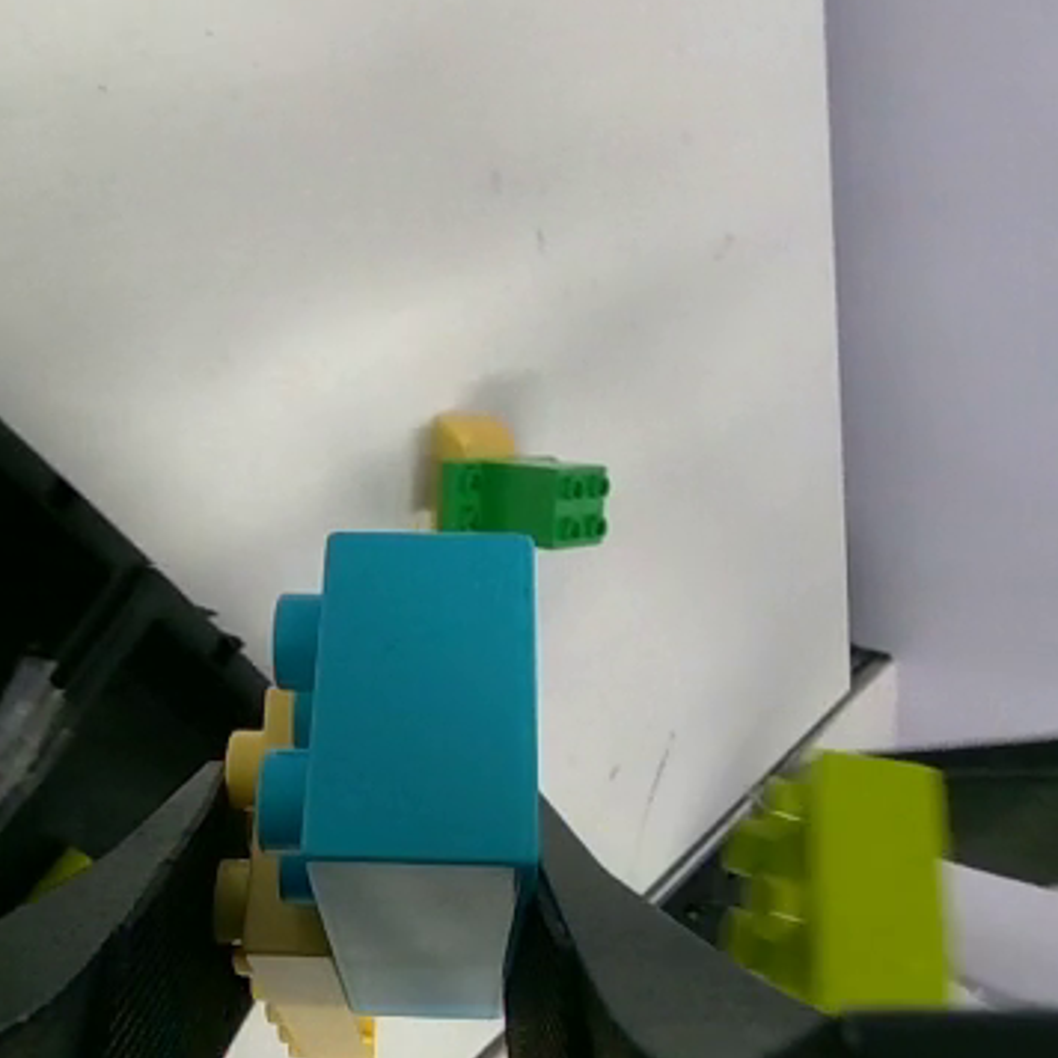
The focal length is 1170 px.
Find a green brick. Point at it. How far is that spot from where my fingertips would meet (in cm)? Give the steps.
Where the fingertips would meet: pixel (368, 788), depth ≈ 14.9 cm
Green brick: pixel (548, 500), depth ≈ 44.5 cm
Forward = object depth - fingertip depth = 44.5 - 14.9 = 29.6 cm
Right of the fingertips ≈ 5.7 cm
Down from the fingertips ≈ -7.4 cm
Straight-line distance = √(forward² + right² + down²) = √(29.6² + 5.7² + (-7.4)²) = 31.0 cm
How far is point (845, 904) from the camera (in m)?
0.157
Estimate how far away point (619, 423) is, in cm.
56.7
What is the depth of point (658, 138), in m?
0.545
